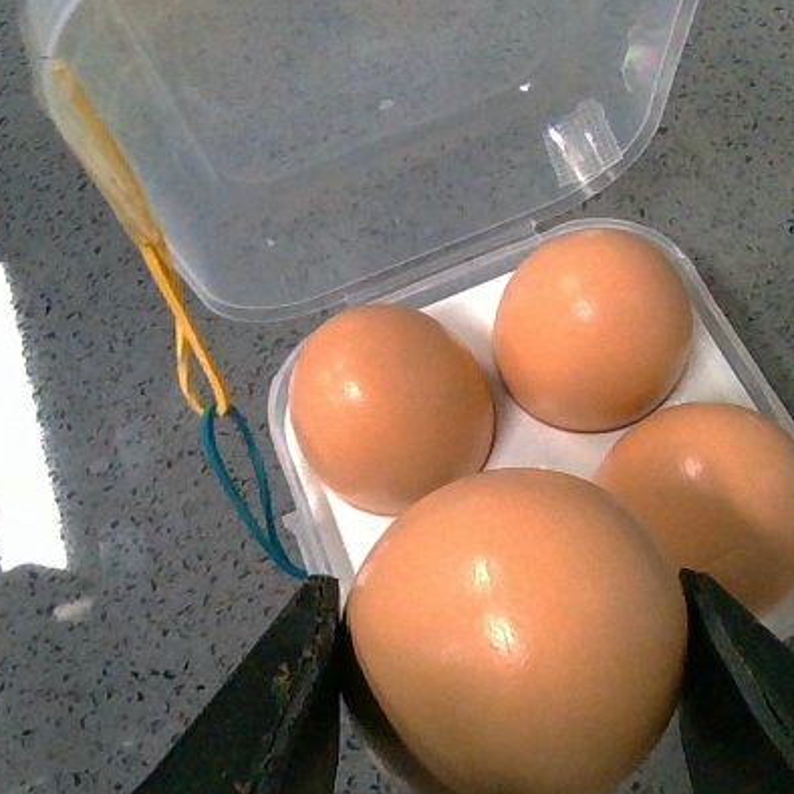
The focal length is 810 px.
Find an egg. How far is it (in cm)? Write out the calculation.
Pixel: (518, 613)
Opposite edges: (390, 769), (637, 523)
Size in the image = √((637 - 390)² + (769 - 523)²) = 349 px
Real size ≈ 3.9 cm
Depth = focal length × real size / size in the image = 810 × 3.9 / 349 = 9.1 cm
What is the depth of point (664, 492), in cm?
14.1
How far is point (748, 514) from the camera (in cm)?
13.5
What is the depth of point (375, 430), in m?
0.15
